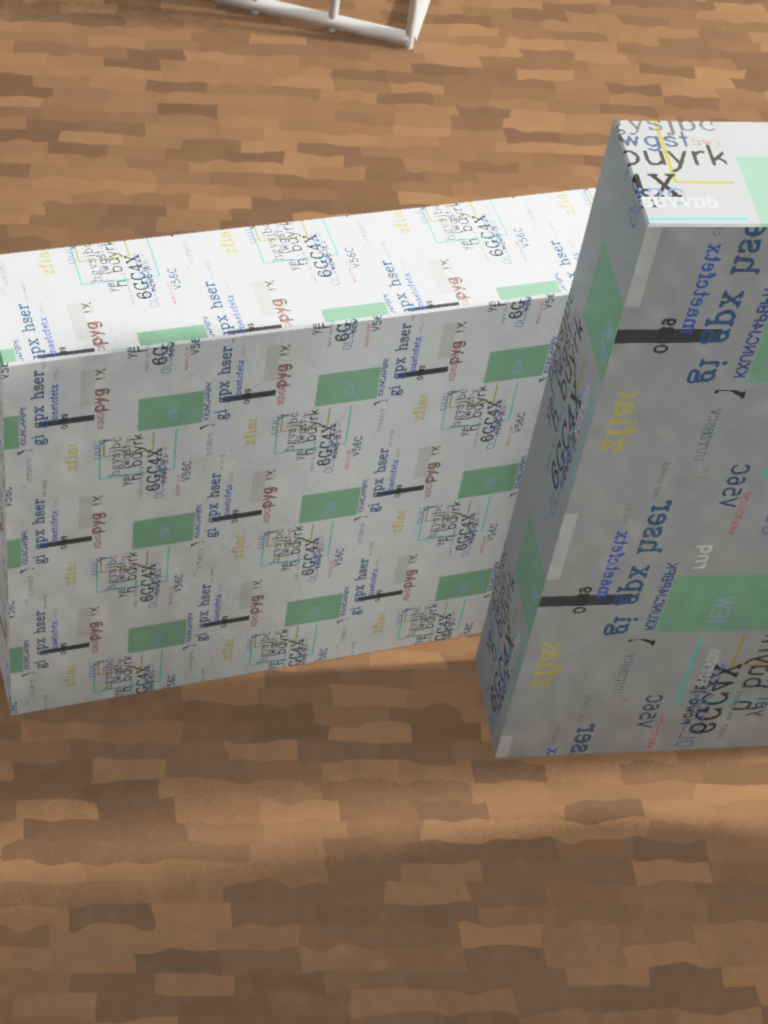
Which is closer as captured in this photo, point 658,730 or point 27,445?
point 27,445

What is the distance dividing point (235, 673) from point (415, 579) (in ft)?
0.284

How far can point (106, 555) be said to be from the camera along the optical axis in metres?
0.777

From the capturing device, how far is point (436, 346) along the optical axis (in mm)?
743

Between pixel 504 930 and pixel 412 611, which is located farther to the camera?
pixel 412 611

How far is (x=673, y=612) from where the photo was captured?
0.790 metres

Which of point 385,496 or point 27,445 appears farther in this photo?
point 385,496

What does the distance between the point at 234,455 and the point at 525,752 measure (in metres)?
0.192

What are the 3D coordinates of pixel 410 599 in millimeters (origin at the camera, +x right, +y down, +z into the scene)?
(11, 37, 859)

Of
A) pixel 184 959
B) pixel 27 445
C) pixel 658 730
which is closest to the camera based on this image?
pixel 27 445

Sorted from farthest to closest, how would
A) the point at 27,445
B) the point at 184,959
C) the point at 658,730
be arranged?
the point at 658,730, the point at 184,959, the point at 27,445

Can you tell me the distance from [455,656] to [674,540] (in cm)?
15.9

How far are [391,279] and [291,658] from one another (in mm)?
200

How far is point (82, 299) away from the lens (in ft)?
2.329

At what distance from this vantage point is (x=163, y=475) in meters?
0.752

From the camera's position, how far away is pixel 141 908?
2.580 ft

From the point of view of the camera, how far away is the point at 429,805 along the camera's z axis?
83.3cm

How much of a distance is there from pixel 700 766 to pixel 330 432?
0.229 metres

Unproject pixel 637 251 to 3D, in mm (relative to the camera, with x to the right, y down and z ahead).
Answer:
(80, -82, 643)

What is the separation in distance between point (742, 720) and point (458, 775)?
0.398 feet

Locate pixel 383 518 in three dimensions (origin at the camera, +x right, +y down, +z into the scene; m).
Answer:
(0.000, 0.003, 0.811)

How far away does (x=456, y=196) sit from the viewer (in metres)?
1.087

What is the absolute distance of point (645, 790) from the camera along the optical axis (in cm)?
85.1
